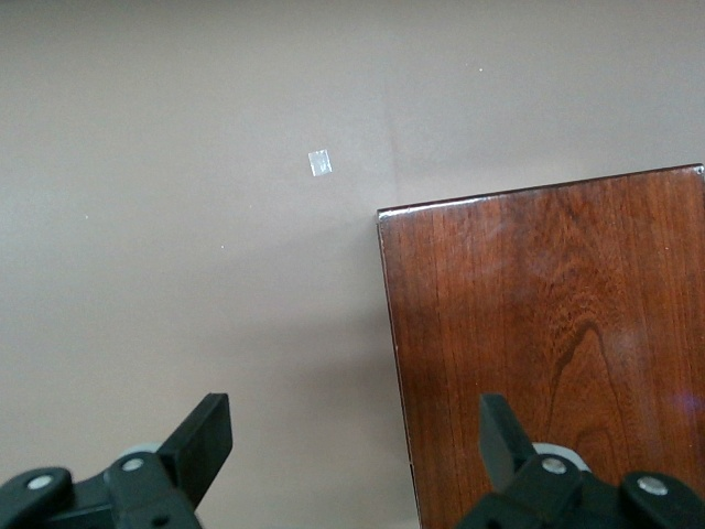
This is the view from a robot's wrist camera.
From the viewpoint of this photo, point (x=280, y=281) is 0.558 m away.
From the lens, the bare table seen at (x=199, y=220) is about 0.552 m away.
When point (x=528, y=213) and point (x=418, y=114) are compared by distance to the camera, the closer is point (x=528, y=213).
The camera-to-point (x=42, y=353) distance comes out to 0.575 m.
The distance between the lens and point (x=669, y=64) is 0.518 m.
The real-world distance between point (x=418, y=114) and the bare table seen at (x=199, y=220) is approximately 0.310 m.
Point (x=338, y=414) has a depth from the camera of 0.573 m.
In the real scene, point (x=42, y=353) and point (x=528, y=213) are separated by 0.632 m, point to point.
